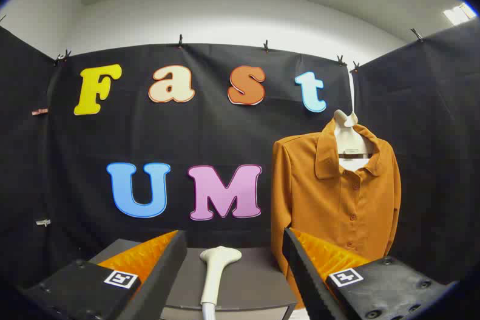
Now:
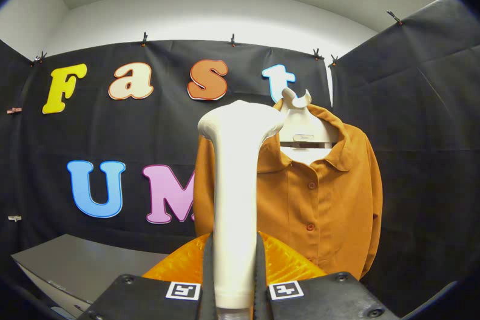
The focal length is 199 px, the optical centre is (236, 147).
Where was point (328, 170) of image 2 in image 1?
[366, 176]
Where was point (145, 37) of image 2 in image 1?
[181, 40]
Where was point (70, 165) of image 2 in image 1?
[110, 167]
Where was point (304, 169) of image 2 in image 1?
[352, 175]
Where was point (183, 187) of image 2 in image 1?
[226, 185]
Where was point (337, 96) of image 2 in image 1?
[358, 102]
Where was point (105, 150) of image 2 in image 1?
[148, 152]
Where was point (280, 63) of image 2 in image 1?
[310, 70]
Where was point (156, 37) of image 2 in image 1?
[191, 40]
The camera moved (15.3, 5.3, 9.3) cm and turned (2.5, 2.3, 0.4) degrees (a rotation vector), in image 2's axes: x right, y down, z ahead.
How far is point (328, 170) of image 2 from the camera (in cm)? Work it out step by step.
Match in image 1: (366, 176)
Lens distortion: too large to triangulate
Estimated depth ≈ 37.6 cm
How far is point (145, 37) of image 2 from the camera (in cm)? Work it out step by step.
Match in image 1: (181, 40)
Lens distortion: too large to triangulate
Estimated depth ≈ 87.7 cm
